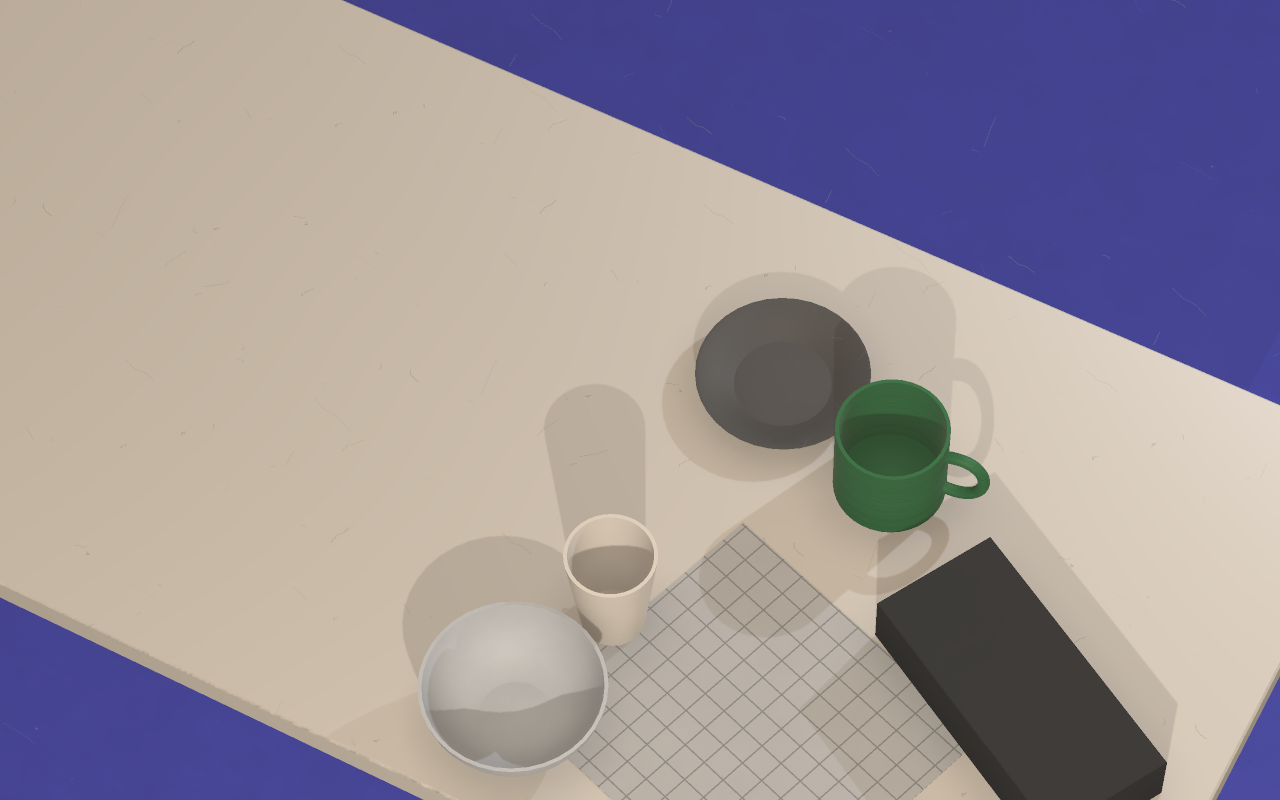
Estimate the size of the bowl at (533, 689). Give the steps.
Actual size ≈ 14.7 cm
Endpoints: (418, 689), (607, 689)
Size in pixels = 607 - 418 = 189 px
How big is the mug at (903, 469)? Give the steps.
Actual size ≈ 11.9 cm
Endpoints: (864, 385), (927, 519)
Size in pixels = √((927 - 864)² + (519 - 385)²) = 148 px
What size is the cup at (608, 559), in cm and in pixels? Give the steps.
Actual size ≈ 10.5 cm
Endpoints: (593, 639), (618, 515)
Size in pixels = √((618 - 593)² + (639 - 515)²) = 126 px
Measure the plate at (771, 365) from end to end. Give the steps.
Actual size ≈ 12.4 cm
Endpoints: (714, 326), (837, 411)
Size in pixels = √((837 - 714)² + (411 - 326)²) = 150 px
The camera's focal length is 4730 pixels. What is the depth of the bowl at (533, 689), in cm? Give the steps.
Distance from the camera = focal length × actual size / size in pixels = 4730 × 14.7 / 189 = 367.9 cm
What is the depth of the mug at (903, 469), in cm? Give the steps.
Distance from the camera = focal length × actual size / size in pixels = 4730 × 11.9 / 148 = 380.3 cm
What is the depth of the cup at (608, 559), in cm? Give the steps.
Distance from the camera = focal length × actual size / size in pixels = 4730 × 10.5 / 126 = 394.2 cm
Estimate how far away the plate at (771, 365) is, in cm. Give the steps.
Distance from the camera = focal length × actual size / size in pixels = 4730 × 12.4 / 150 = 391.0 cm
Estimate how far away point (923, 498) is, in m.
3.751
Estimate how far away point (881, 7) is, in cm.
503.8
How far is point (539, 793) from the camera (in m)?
3.673
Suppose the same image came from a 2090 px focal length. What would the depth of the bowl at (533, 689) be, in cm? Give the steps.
Distance from the camera = focal length × actual size / size in pixels = 2090 × 14.7 / 189 = 162.6 cm
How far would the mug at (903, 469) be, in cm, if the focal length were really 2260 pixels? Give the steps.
Distance from the camera = focal length × actual size / size in pixels = 2260 × 11.9 / 148 = 181.7 cm
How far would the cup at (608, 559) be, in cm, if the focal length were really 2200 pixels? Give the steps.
Distance from the camera = focal length × actual size / size in pixels = 2200 × 10.5 / 126 = 183.3 cm
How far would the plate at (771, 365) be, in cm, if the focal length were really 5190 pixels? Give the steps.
Distance from the camera = focal length × actual size / size in pixels = 5190 × 12.4 / 150 = 429.0 cm
